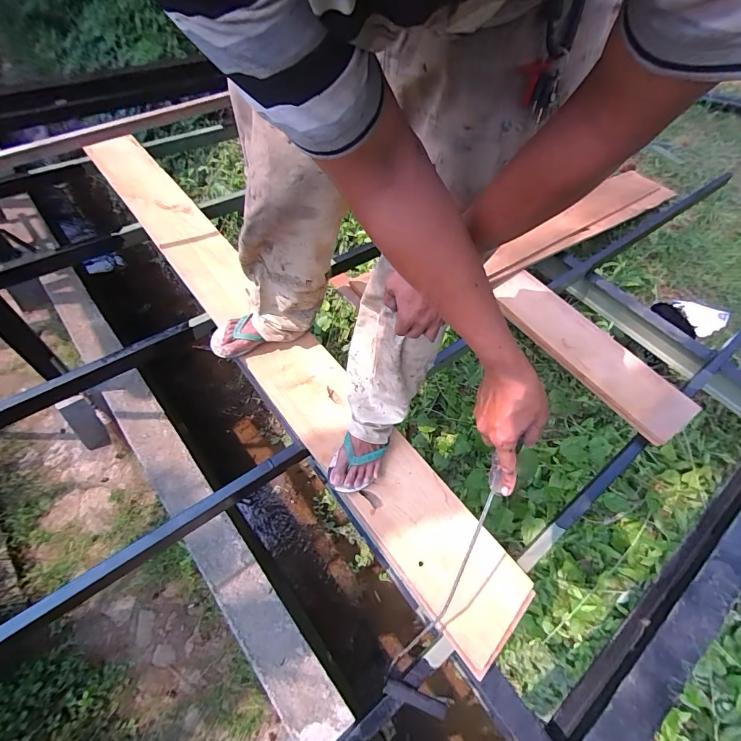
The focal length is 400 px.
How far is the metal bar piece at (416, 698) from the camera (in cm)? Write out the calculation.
Endpoints: (385, 685), (447, 710)
True size ≈ 11.7 cm
Size in pixels = √((447 − 385)² + (710 − 685)²) = 67 px
Depth = focal length × true size / size in pixels = 400 × 11.7 / 67 = 69.9 cm
